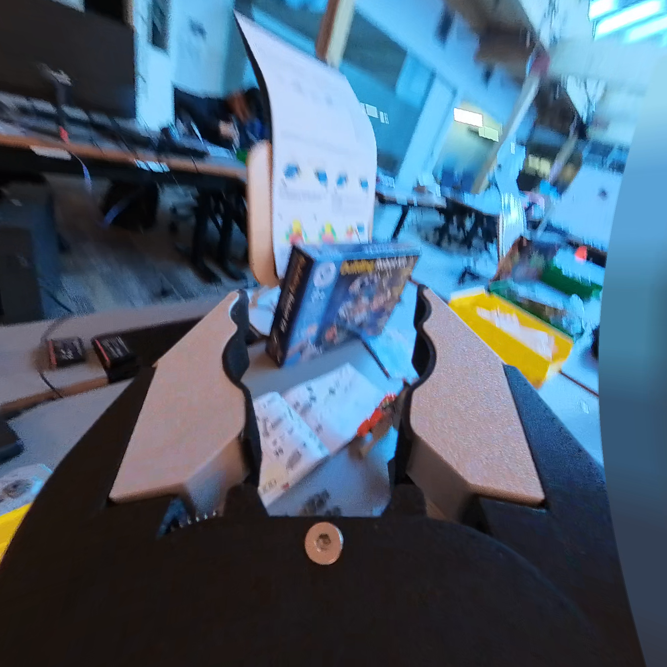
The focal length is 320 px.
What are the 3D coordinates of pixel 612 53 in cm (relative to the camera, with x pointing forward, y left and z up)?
(474.2, -430.2, 432.6)

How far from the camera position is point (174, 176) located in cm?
151.6

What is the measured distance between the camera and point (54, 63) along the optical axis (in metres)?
1.09

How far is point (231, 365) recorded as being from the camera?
0.311 feet

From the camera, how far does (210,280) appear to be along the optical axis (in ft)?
7.07

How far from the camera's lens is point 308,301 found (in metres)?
0.52

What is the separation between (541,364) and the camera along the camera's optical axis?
0.74m

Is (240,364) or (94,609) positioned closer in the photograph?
(94,609)

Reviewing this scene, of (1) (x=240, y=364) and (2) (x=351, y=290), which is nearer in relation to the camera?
(1) (x=240, y=364)

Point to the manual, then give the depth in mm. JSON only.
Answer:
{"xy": [315, 416], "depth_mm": 519}

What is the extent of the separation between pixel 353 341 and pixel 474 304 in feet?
1.66

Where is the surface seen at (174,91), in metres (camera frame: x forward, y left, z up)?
(2.173, 1.103, 1.694)

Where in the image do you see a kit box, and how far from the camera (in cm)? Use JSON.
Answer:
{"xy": [344, 299], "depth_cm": 59.3}

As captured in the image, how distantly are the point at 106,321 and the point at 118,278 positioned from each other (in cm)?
159.2

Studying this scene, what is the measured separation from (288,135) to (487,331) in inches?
25.36

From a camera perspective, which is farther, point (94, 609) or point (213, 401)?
point (213, 401)

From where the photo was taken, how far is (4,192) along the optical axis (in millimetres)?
1346

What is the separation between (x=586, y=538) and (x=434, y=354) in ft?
0.16

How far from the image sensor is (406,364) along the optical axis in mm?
722
